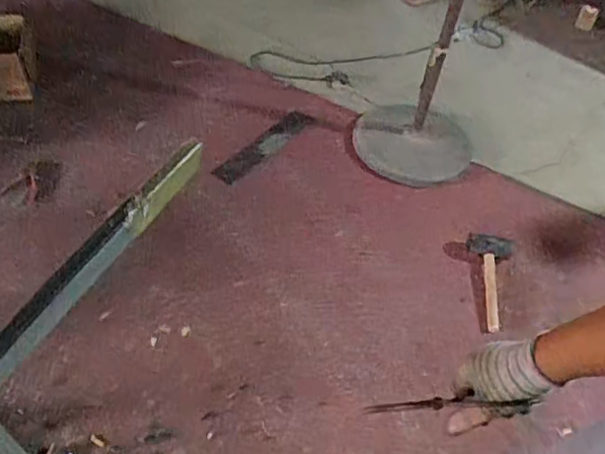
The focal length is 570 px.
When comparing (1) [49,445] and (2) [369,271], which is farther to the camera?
(2) [369,271]

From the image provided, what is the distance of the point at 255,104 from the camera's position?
2.01m

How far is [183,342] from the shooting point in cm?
152.5

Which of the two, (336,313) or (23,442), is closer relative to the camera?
(23,442)

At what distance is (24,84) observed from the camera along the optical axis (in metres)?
1.85

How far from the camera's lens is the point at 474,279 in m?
1.73

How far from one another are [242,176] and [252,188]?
0.05 meters

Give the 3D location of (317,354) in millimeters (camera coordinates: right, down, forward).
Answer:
(39, 341, 1526)

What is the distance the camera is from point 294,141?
6.407 feet

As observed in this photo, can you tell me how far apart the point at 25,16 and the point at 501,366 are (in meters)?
1.69

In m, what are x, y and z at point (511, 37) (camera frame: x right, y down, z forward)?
(0.811, -0.737, 2.245)

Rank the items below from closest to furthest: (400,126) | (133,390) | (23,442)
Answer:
(23,442), (133,390), (400,126)

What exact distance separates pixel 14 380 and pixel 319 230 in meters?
0.93

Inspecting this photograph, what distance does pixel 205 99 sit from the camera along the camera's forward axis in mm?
1952

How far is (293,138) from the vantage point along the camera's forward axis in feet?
6.41

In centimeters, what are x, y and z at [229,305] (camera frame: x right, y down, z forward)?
(-20.0, 21.5, 156.0)

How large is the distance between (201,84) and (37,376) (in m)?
1.02

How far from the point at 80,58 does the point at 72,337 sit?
0.92 m

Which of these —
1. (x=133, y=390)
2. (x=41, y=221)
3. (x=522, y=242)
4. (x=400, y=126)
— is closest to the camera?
(x=133, y=390)

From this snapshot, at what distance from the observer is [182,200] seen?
1.62 metres

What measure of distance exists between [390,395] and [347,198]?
63.0 cm

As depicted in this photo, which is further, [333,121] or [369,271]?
[333,121]

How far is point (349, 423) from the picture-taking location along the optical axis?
4.569 feet
